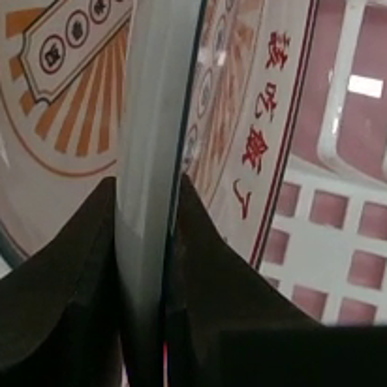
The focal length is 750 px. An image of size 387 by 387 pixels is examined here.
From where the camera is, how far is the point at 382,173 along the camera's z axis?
0.301 m

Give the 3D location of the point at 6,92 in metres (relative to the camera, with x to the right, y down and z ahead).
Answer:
(-0.049, -0.026, 0.192)

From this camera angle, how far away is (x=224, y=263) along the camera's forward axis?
9.8 centimetres

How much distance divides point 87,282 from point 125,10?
0.155 m

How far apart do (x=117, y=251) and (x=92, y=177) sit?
13.4cm

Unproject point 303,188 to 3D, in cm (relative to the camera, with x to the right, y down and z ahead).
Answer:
(4.5, -0.2, 30.8)

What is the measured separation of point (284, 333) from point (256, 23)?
15.3 cm

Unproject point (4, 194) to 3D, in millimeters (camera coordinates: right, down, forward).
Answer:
(-48, 0, 189)

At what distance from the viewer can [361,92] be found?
11.90 inches

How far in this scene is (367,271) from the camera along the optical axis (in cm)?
30.4

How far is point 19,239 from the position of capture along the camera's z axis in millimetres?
195

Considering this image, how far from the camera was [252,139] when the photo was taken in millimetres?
202

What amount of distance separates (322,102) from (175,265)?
0.219 metres

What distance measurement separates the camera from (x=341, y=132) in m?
0.304

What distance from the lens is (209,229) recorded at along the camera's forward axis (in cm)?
11.3

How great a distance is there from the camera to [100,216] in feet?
0.388

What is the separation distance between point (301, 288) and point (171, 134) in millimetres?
218
